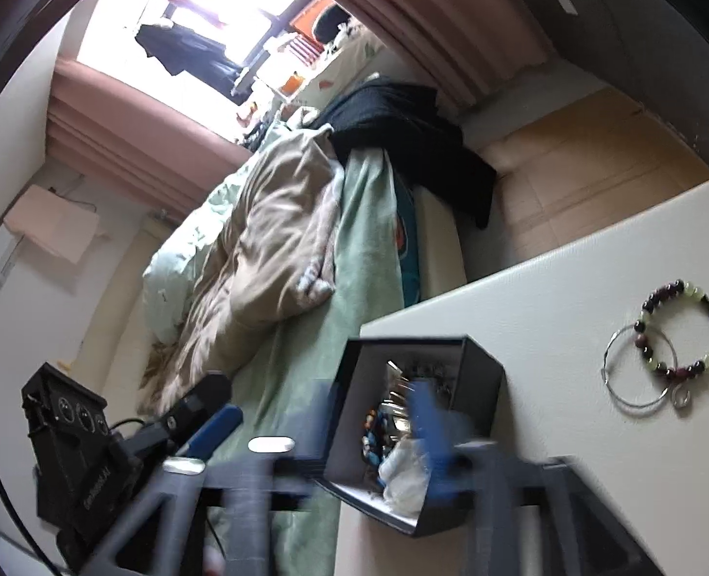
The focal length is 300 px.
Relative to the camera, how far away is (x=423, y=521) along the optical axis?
0.368ft

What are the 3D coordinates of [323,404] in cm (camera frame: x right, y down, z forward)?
(-1.1, 4.0, 9.8)

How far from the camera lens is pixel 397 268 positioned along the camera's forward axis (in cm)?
45.0

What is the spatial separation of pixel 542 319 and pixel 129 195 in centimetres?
255.5

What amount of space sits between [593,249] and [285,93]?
6.124ft

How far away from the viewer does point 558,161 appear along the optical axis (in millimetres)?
715

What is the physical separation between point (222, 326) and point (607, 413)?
527 mm

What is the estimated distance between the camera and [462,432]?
8.0 centimetres

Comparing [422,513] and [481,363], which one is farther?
[481,363]

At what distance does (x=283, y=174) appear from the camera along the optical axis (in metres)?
0.642

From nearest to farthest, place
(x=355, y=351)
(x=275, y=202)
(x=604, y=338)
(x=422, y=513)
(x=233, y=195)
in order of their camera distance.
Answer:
(x=422, y=513), (x=604, y=338), (x=355, y=351), (x=275, y=202), (x=233, y=195)

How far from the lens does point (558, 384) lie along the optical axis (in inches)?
5.74

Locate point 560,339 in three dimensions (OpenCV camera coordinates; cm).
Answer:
(13.2, 3.1, 15.8)

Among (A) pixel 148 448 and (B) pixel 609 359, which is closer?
(A) pixel 148 448

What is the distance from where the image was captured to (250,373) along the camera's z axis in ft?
1.603

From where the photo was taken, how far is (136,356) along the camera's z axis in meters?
1.550

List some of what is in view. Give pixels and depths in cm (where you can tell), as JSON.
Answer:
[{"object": "white worktop", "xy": [560, 294], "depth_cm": 17.0}, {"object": "bead bracelet", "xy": [681, 332]}, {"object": "white table", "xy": [535, 294], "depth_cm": 18.6}]

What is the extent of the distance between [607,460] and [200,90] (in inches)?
100.58
